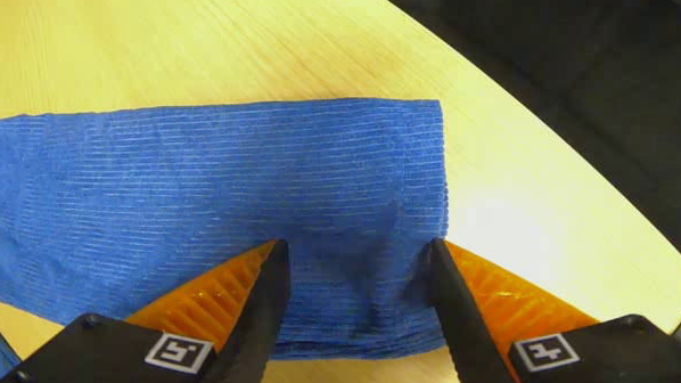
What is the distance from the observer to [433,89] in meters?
0.172

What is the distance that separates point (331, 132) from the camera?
162 mm

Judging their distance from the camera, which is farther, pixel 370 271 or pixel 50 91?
pixel 50 91

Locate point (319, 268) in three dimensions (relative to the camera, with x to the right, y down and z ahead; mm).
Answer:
(-9, 37, 151)

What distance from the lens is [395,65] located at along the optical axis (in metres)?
0.177

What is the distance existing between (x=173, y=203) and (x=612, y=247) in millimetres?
215

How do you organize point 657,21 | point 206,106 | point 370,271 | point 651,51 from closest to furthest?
point 370,271 < point 206,106 < point 657,21 < point 651,51

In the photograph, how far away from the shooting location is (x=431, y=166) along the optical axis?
0.157 metres

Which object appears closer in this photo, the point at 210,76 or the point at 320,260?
the point at 320,260

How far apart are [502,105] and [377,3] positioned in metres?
0.100

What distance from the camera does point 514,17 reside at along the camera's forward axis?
46.5 cm

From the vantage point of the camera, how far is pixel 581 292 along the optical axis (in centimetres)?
14.3

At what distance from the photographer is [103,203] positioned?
164mm

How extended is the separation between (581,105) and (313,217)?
576 mm

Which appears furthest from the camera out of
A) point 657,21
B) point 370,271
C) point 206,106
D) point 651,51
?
point 651,51

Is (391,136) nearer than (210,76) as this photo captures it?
Yes

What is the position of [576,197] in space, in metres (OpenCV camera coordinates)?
(0.114, 0.010, 0.153)

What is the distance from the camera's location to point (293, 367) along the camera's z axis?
0.479 feet

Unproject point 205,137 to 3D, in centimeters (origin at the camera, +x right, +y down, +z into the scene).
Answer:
(-6.6, -2.8, 16.8)

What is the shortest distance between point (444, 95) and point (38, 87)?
27.8 centimetres

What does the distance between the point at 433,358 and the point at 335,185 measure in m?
0.099

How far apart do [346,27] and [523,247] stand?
0.160 m

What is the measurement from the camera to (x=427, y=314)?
14.2 centimetres
